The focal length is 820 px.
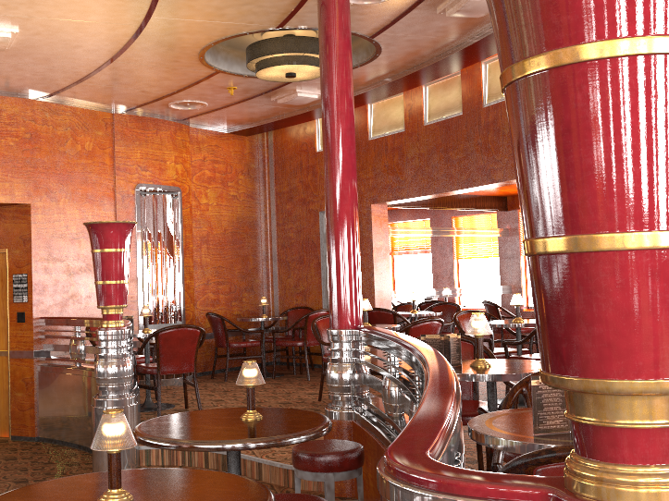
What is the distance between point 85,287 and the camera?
8853mm

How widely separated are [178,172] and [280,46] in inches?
133

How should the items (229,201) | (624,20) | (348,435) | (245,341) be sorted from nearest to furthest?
(624,20), (348,435), (245,341), (229,201)

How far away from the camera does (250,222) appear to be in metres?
11.2

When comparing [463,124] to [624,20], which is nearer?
[624,20]

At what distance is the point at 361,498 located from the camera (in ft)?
13.0

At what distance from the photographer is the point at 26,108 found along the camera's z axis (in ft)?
27.4

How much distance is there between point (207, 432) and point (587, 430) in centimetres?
242

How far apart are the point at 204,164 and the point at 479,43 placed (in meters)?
4.45

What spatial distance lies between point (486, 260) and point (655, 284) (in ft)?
35.1

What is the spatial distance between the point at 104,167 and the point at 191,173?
1.38 metres

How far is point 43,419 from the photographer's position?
8.23 meters

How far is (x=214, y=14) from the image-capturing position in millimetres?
6178

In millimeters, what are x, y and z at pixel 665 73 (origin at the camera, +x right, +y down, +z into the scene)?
(387, -208, 986)

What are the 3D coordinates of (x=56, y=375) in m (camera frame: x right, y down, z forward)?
(-2.79, 1.26, 8.10)

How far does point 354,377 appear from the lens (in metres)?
4.94

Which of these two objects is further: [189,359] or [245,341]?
[245,341]

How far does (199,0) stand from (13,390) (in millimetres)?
4758

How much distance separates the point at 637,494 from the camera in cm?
102

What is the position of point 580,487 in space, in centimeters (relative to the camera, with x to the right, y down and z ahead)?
(31, 30, 107)

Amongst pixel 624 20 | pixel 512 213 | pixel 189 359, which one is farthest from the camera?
pixel 512 213

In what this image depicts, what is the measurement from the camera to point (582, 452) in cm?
108

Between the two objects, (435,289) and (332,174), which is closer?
(332,174)
